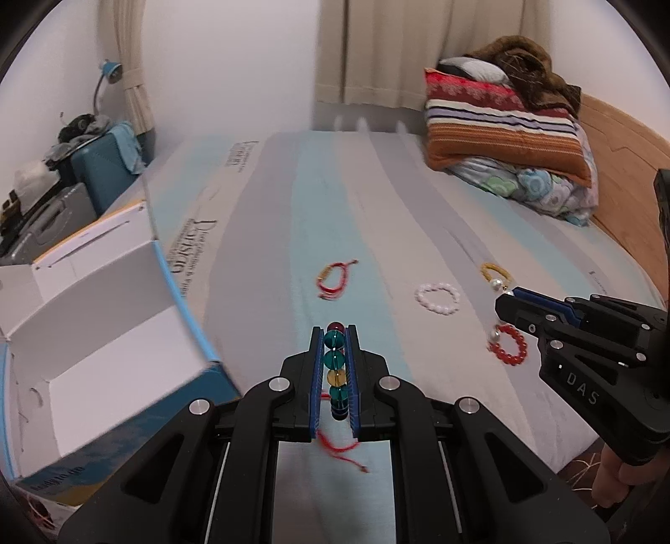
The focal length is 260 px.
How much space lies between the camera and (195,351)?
0.974ft

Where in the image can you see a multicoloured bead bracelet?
(335, 359)

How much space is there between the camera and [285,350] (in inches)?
12.37

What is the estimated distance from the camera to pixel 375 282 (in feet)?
1.357

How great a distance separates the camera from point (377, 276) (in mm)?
424

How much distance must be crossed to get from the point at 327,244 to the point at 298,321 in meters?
0.191

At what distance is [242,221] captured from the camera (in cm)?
55.3

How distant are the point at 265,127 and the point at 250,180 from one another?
1.688 feet

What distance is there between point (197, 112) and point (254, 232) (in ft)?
3.029

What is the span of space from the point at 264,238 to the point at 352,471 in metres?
0.432

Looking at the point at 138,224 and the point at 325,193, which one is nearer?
the point at 138,224

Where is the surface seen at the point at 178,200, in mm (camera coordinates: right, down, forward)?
(-459, -221, 640)

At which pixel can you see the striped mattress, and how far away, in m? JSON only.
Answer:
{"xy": [293, 209], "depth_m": 0.592}

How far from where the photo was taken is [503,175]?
0.747 meters

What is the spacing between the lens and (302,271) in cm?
42.8

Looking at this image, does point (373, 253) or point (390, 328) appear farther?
point (373, 253)

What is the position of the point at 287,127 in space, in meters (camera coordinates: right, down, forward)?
(-0.215, -0.696, 1.061)

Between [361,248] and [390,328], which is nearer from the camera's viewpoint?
[390,328]

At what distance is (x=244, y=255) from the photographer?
0.460 m
